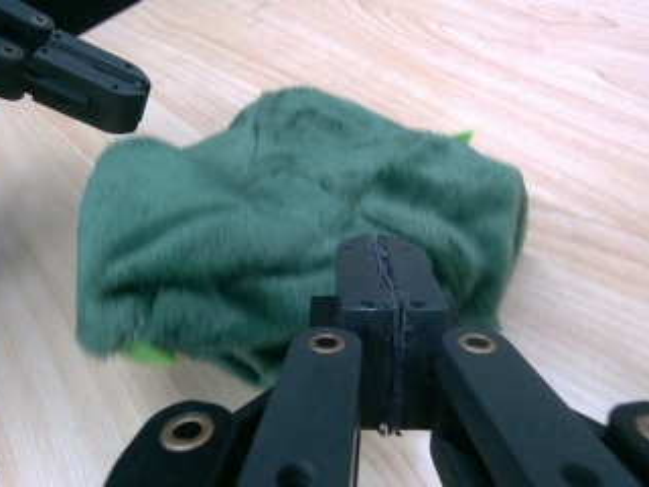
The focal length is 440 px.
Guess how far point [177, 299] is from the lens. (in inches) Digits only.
5.5

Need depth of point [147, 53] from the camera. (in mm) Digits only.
394

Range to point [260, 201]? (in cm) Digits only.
15.9

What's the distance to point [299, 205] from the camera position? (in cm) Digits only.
15.5

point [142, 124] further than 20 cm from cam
Yep.

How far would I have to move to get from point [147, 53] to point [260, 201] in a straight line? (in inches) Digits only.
12.3

